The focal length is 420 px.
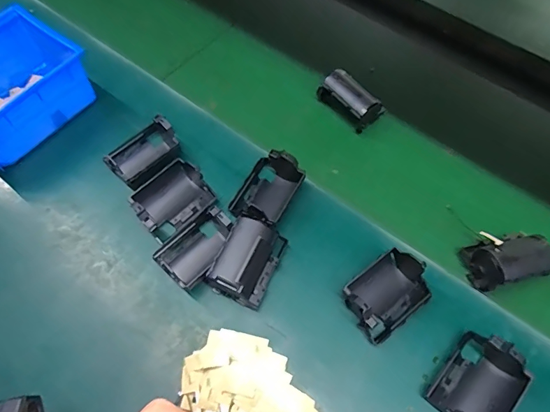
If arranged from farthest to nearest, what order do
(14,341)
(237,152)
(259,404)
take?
(237,152), (14,341), (259,404)

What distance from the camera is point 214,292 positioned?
0.375 metres

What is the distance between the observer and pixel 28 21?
0.449 meters

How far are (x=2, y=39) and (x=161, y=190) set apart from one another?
0.235m

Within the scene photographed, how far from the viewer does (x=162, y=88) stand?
477mm

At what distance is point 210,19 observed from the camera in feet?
1.852

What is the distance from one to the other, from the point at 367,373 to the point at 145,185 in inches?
10.30

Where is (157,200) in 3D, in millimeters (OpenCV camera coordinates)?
(-114, -5, 404)

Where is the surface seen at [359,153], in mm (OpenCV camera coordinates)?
(96, -60, 473)

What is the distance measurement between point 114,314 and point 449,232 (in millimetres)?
338

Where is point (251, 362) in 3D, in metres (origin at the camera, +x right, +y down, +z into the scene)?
(-0.019, 0.127, 0.338)

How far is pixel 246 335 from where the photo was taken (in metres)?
0.356

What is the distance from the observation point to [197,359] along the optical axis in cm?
34.4

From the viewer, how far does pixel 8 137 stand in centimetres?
40.5

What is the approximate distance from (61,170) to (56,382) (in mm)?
215

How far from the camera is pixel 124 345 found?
352 mm

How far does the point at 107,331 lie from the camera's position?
36.1 centimetres

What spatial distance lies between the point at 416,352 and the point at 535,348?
0.340 feet

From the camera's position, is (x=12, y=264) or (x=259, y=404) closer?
(x=259, y=404)

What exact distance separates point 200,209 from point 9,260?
184 mm

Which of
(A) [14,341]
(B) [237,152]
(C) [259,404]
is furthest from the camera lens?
(B) [237,152]

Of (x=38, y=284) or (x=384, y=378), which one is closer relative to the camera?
(x=384, y=378)
